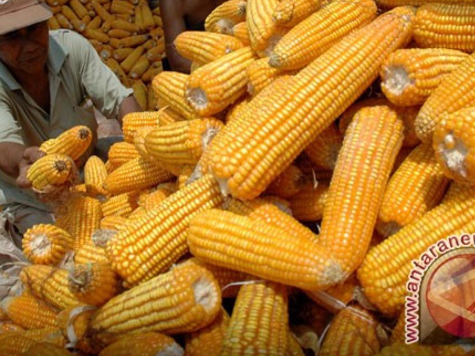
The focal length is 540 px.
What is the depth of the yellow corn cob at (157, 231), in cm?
65.2
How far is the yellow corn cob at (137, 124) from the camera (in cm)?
99.7
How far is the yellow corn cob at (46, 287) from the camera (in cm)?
77.2
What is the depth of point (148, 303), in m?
0.598
